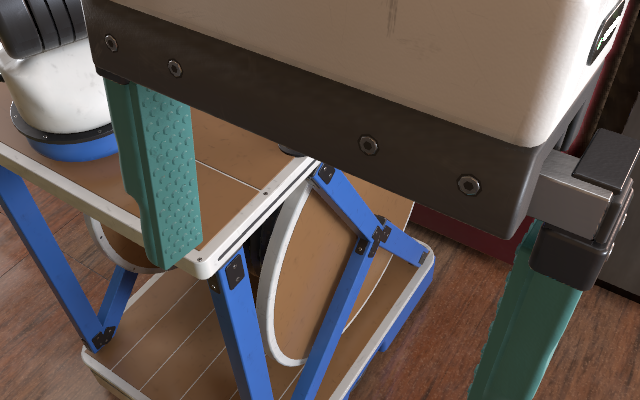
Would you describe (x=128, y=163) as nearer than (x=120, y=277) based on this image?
Yes

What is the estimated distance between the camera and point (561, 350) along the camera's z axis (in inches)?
58.03

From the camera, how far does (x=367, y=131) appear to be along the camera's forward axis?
11.5 cm

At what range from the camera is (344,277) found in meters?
1.108

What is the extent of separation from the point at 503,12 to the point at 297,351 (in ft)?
3.510

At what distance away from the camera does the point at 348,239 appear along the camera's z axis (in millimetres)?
1112

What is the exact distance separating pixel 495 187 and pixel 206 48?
66 mm

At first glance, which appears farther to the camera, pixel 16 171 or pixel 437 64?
pixel 16 171

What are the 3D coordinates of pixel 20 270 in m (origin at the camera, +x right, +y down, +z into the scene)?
(-0.840, 0.198, 1.709)

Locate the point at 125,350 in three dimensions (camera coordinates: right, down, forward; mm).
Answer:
(-430, 333, 1347)

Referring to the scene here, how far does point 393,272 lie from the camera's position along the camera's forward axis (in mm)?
1467

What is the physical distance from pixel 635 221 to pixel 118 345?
3.921ft

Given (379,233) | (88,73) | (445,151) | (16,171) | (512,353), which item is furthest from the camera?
(379,233)

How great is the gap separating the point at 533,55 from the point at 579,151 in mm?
1765

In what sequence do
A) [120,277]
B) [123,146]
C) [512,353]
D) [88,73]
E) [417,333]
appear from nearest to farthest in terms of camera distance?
[512,353] → [123,146] → [88,73] → [120,277] → [417,333]

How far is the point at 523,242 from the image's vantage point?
127mm

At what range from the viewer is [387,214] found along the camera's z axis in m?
1.248

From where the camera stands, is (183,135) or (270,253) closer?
(183,135)

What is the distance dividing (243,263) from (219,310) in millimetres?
77

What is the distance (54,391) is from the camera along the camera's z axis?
1.450 m

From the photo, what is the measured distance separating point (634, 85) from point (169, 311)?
1428 mm

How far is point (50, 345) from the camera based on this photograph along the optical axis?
1.537m

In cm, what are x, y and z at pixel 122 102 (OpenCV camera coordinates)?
(-5.7, -2.8, 17.7)
